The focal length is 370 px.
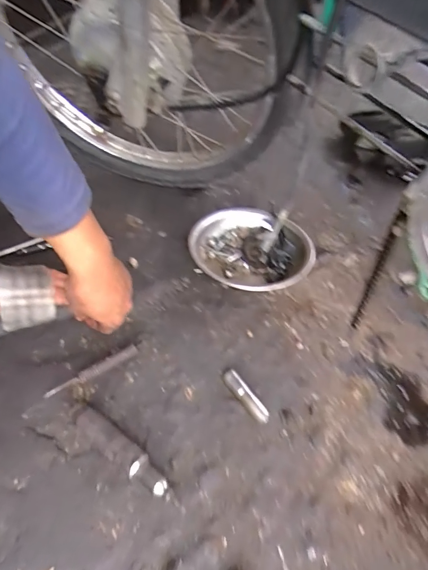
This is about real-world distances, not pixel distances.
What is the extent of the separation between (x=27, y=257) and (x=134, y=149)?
306mm

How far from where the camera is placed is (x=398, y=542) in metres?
0.367

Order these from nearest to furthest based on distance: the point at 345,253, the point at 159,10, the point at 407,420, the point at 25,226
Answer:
1. the point at 25,226
2. the point at 407,420
3. the point at 159,10
4. the point at 345,253

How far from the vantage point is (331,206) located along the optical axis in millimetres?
794

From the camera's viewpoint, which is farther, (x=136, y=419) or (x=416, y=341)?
(x=416, y=341)

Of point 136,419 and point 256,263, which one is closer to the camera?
point 136,419

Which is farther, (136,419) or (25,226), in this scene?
(136,419)

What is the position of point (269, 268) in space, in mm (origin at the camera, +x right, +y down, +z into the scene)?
(97, -26, 636)

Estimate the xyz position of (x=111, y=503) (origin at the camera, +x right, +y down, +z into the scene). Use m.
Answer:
(-0.115, 0.248, 0.405)

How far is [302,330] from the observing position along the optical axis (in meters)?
0.554

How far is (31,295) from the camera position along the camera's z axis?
0.557 meters

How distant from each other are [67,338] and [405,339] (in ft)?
1.686

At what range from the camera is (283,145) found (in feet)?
2.867

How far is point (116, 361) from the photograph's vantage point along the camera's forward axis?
1.711ft

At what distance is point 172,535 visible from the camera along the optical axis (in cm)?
38.4

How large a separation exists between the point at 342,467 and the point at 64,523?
322 millimetres

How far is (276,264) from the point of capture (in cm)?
64.0

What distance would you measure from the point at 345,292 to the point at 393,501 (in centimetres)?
31.2

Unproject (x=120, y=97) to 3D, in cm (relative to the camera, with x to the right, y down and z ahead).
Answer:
(-13.4, -26.9, 56.7)

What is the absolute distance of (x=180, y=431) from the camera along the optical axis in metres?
0.460

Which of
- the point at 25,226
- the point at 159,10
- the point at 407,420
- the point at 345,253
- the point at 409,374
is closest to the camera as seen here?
the point at 25,226

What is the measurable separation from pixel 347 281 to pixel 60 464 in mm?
500

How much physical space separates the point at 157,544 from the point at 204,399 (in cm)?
17.4
